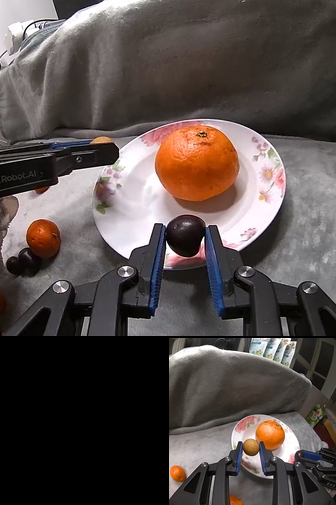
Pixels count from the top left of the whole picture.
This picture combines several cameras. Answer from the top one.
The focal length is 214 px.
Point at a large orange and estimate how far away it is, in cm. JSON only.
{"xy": [197, 163], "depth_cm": 16.2}
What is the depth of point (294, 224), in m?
0.161
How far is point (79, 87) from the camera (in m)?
0.290
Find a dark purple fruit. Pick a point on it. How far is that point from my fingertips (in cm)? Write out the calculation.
Where the fingertips would meet: at (184, 235), depth ~ 12.9 cm
Dark purple fruit: at (185, 239), depth ~ 11.1 cm
Forward = object depth - fingertip depth = 11.1 - 12.9 = -1.8 cm
Right of the fingertips ~ 0.0 cm
Down from the fingertips ~ -0.3 cm
Distance = sqrt(forward**2 + right**2 + down**2) = sqrt((-1.8)**2 + 0.0**2 + (-0.3)**2) = 1.8 cm
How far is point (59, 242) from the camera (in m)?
0.187
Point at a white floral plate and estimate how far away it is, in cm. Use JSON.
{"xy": [132, 208], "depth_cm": 20.0}
